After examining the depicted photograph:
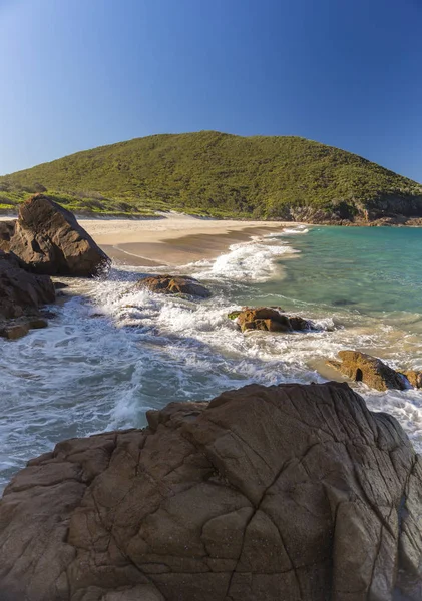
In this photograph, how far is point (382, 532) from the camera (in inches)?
128

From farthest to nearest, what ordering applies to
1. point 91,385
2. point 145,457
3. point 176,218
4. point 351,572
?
1. point 176,218
2. point 91,385
3. point 145,457
4. point 351,572

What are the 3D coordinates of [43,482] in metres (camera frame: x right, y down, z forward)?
(-1.69, 1.84, 3.90)

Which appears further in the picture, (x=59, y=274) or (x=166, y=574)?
(x=59, y=274)

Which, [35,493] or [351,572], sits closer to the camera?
[351,572]

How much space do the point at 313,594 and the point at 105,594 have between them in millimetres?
1595

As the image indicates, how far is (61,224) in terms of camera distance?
1662 cm

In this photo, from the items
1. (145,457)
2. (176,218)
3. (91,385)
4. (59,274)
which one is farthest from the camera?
(176,218)

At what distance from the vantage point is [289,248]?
33344 millimetres

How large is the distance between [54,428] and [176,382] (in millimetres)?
2502

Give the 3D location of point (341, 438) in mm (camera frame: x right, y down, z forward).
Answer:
(1277, 1351, 3779)

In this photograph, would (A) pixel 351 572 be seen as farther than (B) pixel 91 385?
No

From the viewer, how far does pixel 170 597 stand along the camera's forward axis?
2957 mm

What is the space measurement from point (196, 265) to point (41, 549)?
1866 cm

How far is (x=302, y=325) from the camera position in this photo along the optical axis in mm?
11375

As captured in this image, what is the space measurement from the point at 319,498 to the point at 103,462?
85.4 inches

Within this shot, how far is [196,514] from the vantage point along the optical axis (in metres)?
3.11

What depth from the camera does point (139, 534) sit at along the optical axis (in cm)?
310

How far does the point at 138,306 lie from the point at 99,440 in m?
8.40

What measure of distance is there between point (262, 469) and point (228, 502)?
40 centimetres

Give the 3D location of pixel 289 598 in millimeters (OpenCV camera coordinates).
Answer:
(602, 2297, 2971)

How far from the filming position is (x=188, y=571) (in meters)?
2.99

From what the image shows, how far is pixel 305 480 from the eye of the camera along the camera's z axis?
3.31m
